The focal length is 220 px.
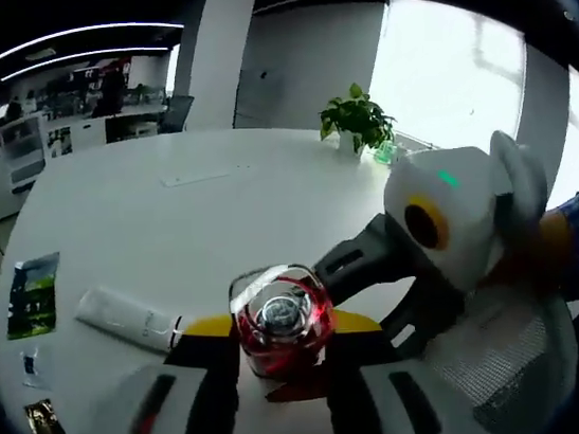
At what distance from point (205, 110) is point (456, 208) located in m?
3.136

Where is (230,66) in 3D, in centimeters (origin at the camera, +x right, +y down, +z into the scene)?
(-79.5, -205.1, 246.0)

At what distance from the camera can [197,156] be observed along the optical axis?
703mm

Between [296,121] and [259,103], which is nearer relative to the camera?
[296,121]

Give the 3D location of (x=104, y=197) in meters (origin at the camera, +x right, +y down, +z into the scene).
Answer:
(-0.429, -0.043, 0.385)

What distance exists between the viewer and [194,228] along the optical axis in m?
0.372

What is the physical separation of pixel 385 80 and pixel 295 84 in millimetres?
1358

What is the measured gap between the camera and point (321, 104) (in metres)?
2.710

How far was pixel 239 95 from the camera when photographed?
358.3 centimetres

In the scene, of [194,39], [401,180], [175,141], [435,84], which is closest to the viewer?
[401,180]

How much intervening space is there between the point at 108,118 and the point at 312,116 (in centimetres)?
254.2

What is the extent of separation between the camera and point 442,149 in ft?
0.275

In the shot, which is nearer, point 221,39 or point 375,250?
point 375,250

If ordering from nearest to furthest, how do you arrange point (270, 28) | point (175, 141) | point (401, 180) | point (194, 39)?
point (401, 180), point (175, 141), point (194, 39), point (270, 28)

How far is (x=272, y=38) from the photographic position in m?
2.893

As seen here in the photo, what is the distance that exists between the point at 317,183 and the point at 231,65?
2.801 metres

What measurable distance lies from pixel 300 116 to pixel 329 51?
1080 mm

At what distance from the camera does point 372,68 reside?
210.6cm

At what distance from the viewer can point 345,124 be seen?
1013mm

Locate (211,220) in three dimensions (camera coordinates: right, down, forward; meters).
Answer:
(-0.146, 0.007, 0.400)

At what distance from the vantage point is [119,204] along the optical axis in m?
0.376

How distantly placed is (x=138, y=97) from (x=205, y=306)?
3931 millimetres

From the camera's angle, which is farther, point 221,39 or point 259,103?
point 259,103
